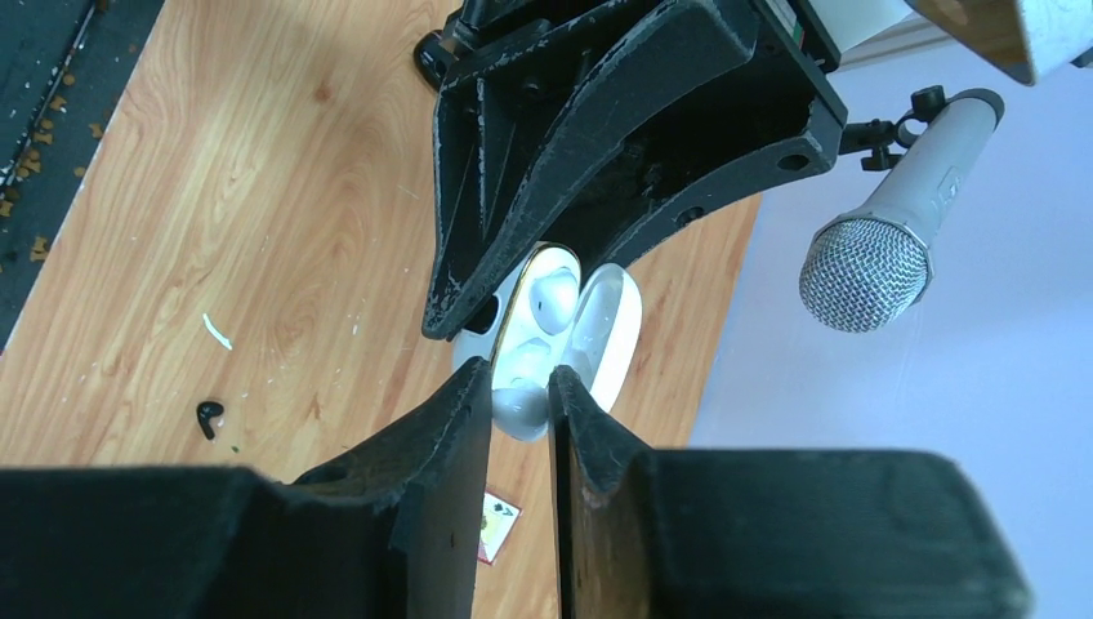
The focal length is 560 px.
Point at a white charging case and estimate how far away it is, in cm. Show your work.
Position in the image: (563, 323)
Edges: (493, 419), (621, 269)
Apparent size = √((621 − 493)² + (419 − 269)²) = 197 px
Real size ≈ 5.8 cm
Depth = focal length × real size ÷ apparent size = 560 × 5.8 ÷ 197 = 16.5 cm
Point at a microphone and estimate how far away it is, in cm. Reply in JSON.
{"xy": [866, 271], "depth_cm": 21.9}
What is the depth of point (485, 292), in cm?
16.1
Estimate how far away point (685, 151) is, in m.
0.160
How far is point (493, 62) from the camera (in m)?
0.154
